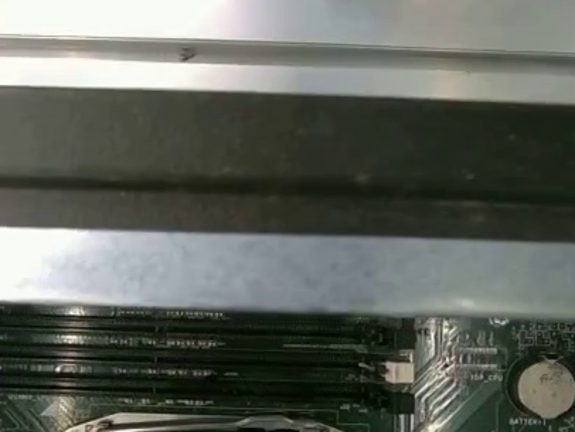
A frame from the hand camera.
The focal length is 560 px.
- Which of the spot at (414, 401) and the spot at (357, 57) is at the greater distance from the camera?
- the spot at (357, 57)
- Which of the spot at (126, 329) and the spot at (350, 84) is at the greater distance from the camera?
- the spot at (350, 84)
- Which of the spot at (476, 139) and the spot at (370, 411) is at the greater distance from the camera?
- the spot at (370, 411)
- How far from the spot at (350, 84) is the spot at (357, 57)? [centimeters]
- approx. 1.2 cm
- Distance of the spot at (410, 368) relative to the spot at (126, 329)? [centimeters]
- approx. 9.5 cm
